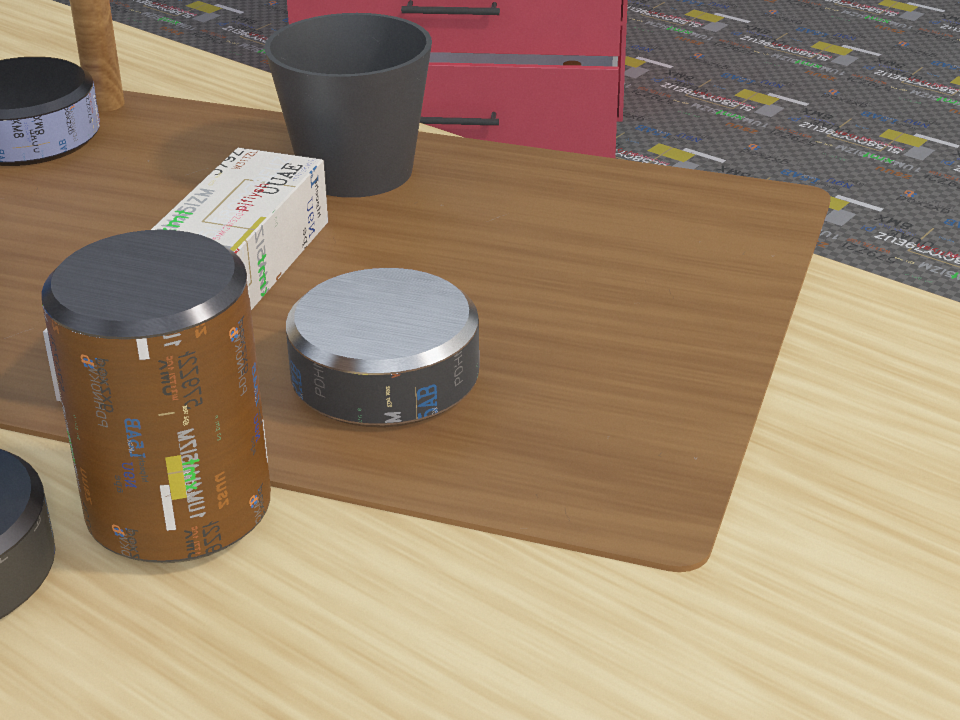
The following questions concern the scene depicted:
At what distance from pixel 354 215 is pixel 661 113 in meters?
1.874

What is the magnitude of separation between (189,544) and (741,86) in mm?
2280

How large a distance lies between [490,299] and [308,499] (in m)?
0.169

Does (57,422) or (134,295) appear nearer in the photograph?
(134,295)

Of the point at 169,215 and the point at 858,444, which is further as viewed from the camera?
the point at 169,215

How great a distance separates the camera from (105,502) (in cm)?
58.4

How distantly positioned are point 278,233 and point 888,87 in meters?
2.152

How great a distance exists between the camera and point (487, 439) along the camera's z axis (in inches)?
26.12

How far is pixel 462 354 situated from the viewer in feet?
2.196

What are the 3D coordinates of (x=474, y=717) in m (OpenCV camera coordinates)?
(-0.002, 0.123, 0.534)

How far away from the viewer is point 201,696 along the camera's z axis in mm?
544

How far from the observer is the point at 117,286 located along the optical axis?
0.558 m

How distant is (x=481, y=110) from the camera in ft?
7.986

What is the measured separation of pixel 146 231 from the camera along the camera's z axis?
59.2 centimetres

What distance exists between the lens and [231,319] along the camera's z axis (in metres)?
0.558

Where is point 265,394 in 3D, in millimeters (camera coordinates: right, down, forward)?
(-96, 15, 694)

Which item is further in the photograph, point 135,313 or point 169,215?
point 169,215

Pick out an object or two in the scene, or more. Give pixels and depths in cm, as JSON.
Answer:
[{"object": "can", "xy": [383, 347], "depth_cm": 66.0}]
